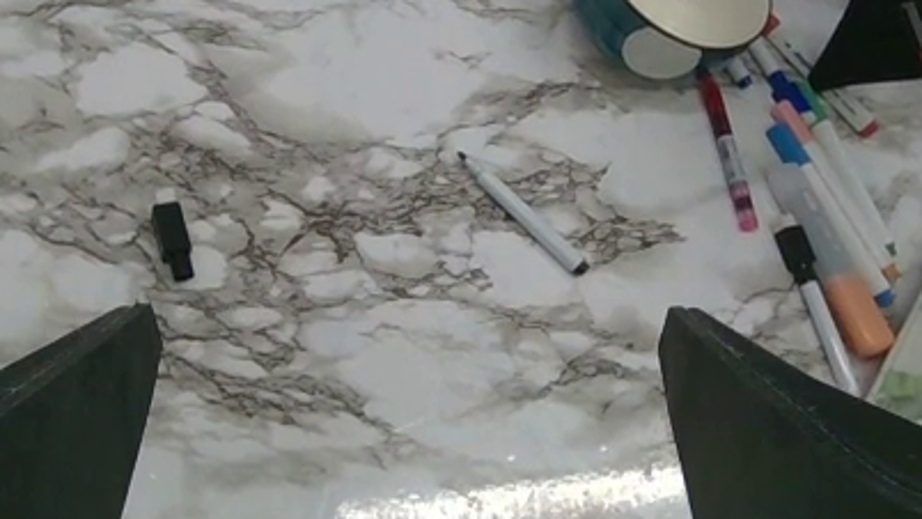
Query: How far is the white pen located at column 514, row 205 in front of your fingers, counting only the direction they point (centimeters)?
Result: approximately 21.3 cm
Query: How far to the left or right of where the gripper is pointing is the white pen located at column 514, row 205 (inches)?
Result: right: 1.6 in
